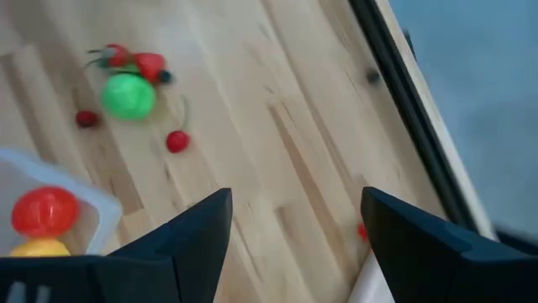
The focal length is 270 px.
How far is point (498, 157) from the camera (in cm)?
31.4
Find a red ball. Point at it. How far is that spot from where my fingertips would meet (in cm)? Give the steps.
Where the fingertips would meet: pixel (299, 199), depth ~ 10.9 cm
Red ball: pixel (45, 209), depth ~ 26.8 cm
Forward = object depth - fingertip depth = 26.8 - 10.9 = 15.9 cm
Right of the fingertips ~ -23.7 cm
Down from the fingertips ~ 3.8 cm
Total distance = sqrt(forward**2 + right**2 + down**2) = sqrt(15.9**2 + (-23.7)**2 + 3.8**2) = 28.8 cm
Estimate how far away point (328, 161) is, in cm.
31.2
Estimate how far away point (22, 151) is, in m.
0.310
